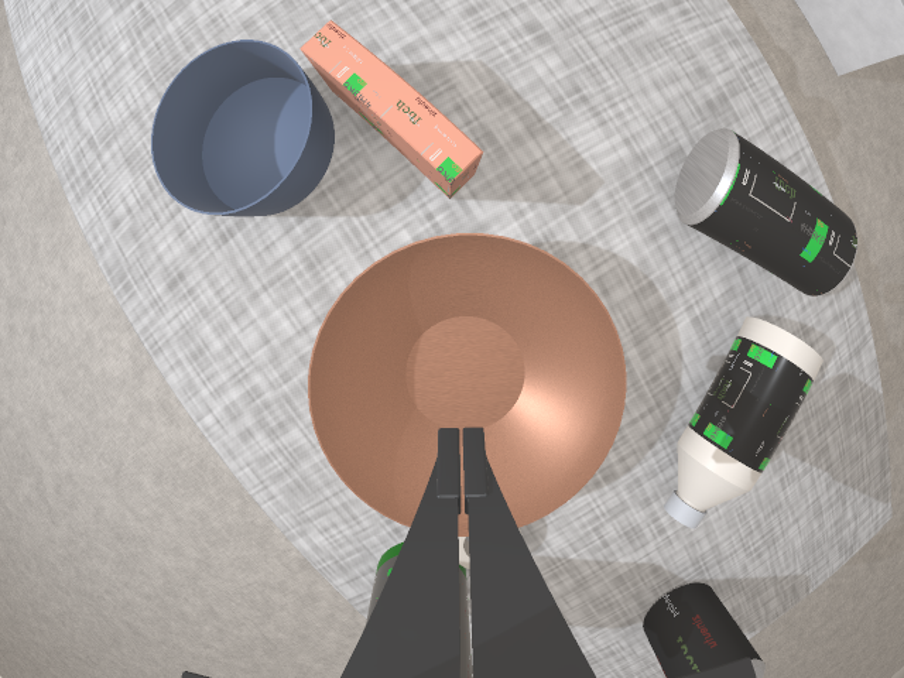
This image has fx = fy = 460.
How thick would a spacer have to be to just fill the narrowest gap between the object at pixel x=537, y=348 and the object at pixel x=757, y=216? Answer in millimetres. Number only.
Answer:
79
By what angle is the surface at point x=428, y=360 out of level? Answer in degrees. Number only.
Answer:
0
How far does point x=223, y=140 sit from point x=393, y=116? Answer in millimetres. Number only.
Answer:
141
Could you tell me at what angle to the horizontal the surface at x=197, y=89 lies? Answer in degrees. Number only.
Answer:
88
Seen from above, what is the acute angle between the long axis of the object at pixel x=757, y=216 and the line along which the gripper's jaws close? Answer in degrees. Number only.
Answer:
22
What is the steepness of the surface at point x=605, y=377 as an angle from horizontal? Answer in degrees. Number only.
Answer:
53
